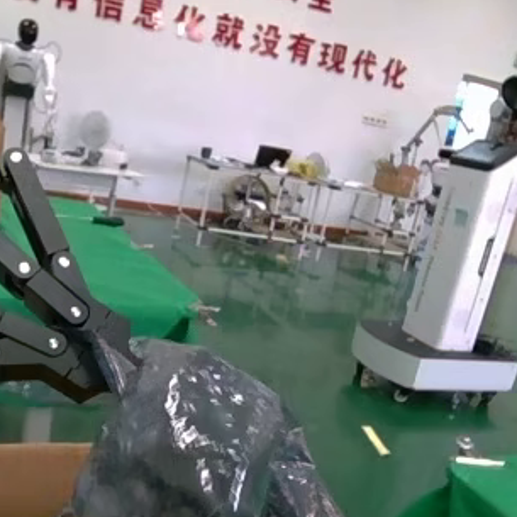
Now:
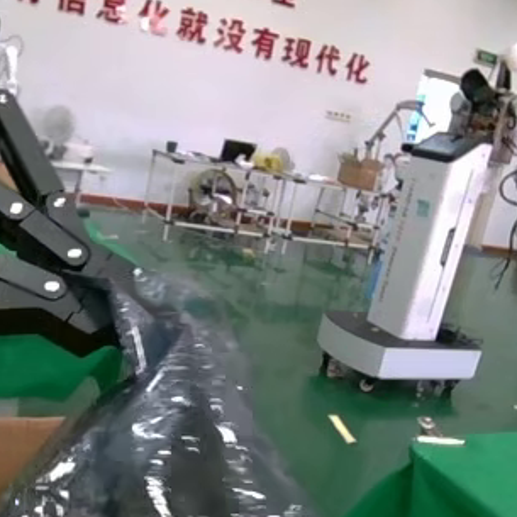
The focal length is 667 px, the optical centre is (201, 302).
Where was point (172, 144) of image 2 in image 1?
[206, 150]
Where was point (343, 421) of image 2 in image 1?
[376, 432]
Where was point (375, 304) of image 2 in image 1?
[410, 313]
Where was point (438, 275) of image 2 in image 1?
[475, 285]
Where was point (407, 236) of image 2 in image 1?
[444, 245]
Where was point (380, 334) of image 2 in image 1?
[415, 345]
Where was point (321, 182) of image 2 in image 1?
[356, 188]
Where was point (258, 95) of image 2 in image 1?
[293, 101]
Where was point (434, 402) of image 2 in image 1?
[470, 414]
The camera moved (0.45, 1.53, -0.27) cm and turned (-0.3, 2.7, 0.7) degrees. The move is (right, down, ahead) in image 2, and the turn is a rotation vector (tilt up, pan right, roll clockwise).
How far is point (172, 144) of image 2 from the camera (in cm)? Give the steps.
Match in image 1: (206, 150)
Lens distortion: small
Corrected for the turn = (206, 150) rotated by (0.3, -2.7, -0.7) degrees = (173, 146)
Disparity in y = 146 - 144 = 2 px, too small to triangulate
Depth by eye ≈ 529.1 cm
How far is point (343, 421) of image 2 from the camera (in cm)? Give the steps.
Match in image 1: (376, 432)
Lens distortion: small
Corrected for the turn = (376, 432) rotated by (0.3, -2.7, -0.7) degrees = (344, 425)
Disparity in y = 425 - 421 = 4 px, too small to triangulate
Depth by eye ≈ 263.9 cm
